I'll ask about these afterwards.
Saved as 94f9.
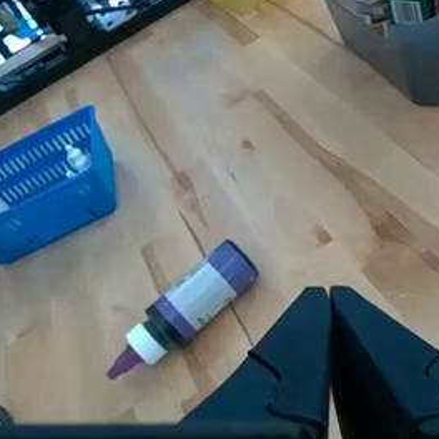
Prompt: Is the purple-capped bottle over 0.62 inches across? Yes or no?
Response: yes

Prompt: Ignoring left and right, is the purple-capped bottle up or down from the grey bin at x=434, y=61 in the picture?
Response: down

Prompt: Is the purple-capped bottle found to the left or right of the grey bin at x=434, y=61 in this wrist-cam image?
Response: left

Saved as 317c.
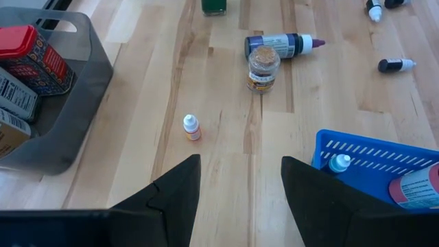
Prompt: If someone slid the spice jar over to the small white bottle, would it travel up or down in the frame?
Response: down

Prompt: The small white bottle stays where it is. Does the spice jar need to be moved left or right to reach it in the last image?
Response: right

